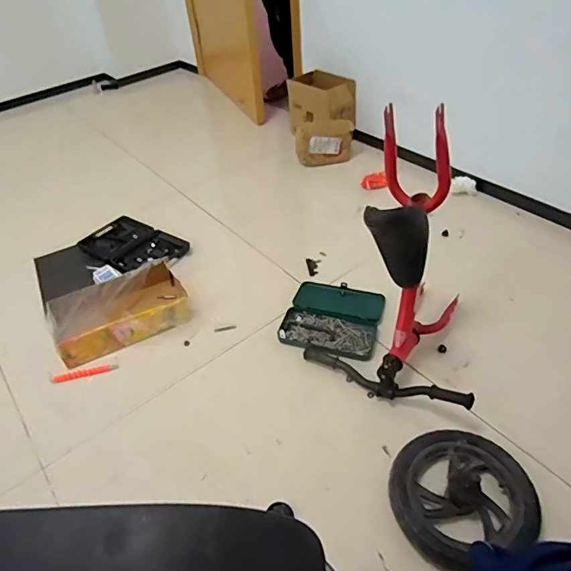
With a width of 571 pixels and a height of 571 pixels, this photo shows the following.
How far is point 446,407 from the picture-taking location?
1013 millimetres

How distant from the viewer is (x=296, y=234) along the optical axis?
157.6 cm

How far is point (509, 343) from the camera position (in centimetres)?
120.2

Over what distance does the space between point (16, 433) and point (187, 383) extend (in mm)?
408

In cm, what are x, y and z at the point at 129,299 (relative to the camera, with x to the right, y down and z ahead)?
(-44.8, 3.9, 131.2)

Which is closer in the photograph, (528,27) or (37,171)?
(528,27)

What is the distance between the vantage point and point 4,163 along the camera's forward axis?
2.19m

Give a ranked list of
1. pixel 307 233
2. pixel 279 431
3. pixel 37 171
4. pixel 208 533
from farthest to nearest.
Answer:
pixel 37 171 → pixel 307 233 → pixel 279 431 → pixel 208 533

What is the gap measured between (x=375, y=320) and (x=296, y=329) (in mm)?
215

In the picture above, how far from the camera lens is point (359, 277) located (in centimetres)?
136.0

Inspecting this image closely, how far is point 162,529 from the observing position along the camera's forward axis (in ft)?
0.88

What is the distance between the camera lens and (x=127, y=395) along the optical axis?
3.743 feet

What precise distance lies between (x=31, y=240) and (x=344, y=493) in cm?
139.2

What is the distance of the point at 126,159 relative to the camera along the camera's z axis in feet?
6.76

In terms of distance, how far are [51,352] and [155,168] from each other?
996 millimetres

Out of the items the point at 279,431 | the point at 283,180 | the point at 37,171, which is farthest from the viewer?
the point at 37,171

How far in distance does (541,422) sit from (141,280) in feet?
3.66

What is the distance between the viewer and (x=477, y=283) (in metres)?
1.29

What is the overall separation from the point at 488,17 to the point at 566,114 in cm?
38.9

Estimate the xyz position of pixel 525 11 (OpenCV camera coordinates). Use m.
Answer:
(0.684, -0.779, 1.299)

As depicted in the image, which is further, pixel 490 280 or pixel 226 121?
pixel 226 121

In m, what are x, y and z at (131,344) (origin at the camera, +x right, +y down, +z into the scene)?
(-0.418, 0.161, 1.236)
